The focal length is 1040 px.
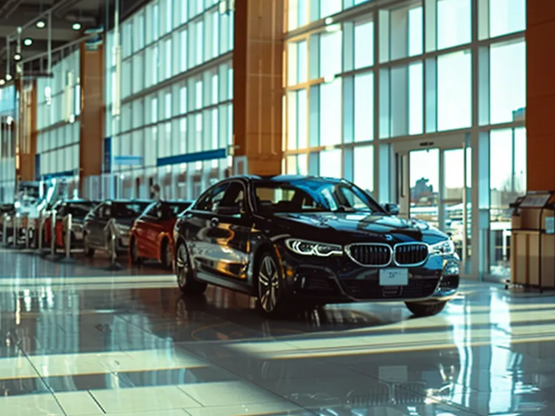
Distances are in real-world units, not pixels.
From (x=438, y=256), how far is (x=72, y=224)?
49.1 ft

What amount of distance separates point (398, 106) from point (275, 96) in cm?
525

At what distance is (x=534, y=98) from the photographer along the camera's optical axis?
1375 cm

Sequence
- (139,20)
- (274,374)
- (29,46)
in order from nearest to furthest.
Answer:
(274,374) → (139,20) → (29,46)

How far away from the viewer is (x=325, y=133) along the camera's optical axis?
21.3 meters

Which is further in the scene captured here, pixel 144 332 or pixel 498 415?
pixel 144 332

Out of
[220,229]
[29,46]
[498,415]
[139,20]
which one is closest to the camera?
[498,415]

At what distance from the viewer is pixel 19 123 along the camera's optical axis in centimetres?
4276

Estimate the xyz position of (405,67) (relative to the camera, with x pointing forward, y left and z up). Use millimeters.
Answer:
(18325, -2265, 2486)

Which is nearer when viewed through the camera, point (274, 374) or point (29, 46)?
point (274, 374)

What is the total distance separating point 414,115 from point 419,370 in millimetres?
11857

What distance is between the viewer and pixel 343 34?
20.2 metres

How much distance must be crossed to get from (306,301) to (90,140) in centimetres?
2946

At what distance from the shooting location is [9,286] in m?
13.8

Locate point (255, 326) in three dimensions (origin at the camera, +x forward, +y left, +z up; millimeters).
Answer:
(9007, 187, -1027)

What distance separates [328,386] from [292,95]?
1736 centimetres

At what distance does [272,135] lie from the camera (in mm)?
23122

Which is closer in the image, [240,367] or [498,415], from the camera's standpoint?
[498,415]

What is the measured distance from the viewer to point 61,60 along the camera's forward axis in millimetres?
44355

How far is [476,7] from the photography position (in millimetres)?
15852

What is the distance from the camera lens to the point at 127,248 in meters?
19.9

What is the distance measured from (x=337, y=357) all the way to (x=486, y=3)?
32.7 ft

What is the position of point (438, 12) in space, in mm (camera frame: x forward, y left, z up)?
(17221, -2674, 3249)
